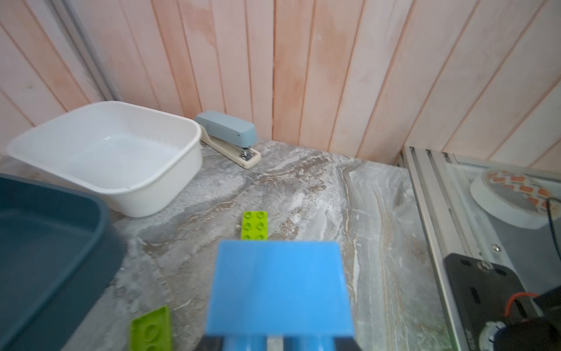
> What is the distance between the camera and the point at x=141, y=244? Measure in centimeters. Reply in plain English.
In camera coordinates, the point at x=141, y=244 has a depth of 24.7 cm.
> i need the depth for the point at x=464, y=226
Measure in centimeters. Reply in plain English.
Relative to the camera, the point at x=464, y=226 sits at a depth of 27.4 cm.
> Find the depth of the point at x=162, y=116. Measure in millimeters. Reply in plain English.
The point at x=162, y=116 appears at a camera distance of 339 mm.
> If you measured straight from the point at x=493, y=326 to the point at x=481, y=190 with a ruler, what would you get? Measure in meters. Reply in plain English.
Taking depth into account, the point at x=493, y=326 and the point at x=481, y=190 are 0.191 m apart.
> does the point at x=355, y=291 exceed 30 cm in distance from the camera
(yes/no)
No.
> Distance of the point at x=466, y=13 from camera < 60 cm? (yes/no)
Yes.
